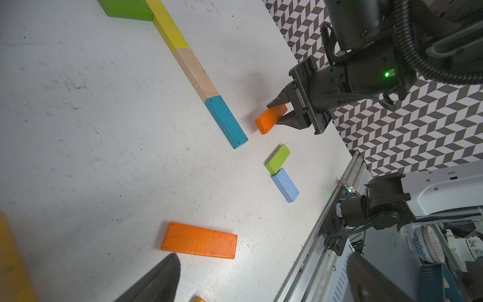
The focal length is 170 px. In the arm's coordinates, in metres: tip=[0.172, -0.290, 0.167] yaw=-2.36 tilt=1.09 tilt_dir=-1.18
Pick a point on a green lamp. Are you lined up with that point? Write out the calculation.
Green lamp: pixel (386, 74)
Going straight down, the gripper lands at: (182, 258)
Error right in the image ≈ 0.127 m
Error up in the image ≈ 0.167 m
Image right, in the arm's axes = (cos(yaw), sin(yaw)) = (cos(-2.36), sin(-2.36)) = (-0.710, -0.704)
Image up, in the arm's axes = (-sin(yaw), cos(yaw)) = (0.704, -0.710)
Move = error right × image right + error up × image up = 0.127 × (-0.710, -0.704) + 0.167 × (0.704, -0.710) = (0.027, -0.208) m
New position = tip + move = (0.172, -0.290) + (0.027, -0.208) = (0.199, -0.498) m
Distance to move = √(0.027² + (-0.208)²) = 0.210 m
Lined up (within 0.02 m)? 0.210 ≥ 0.02, so no
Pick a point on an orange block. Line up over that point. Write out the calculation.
Orange block: pixel (270, 118)
Going straight down, the gripper lands at: (182, 258)
Error right in the image ≈ 0.102 m
Error up in the image ≈ 0.209 m
Image right, in the arm's axes = (cos(yaw), sin(yaw)) = (cos(-2.36), sin(-2.36)) = (-0.710, -0.704)
Image up, in the arm's axes = (-sin(yaw), cos(yaw)) = (0.704, -0.710)
Move = error right × image right + error up × image up = 0.102 × (-0.710, -0.704) + 0.209 × (0.704, -0.710) = (0.075, -0.220) m
New position = tip + move = (0.172, -0.290) + (0.075, -0.220) = (0.247, -0.510) m
Distance to move = √(0.075² + (-0.220)²) = 0.232 m
Already lined up (within 0.02 m)? 0.232 ≥ 0.02, so no
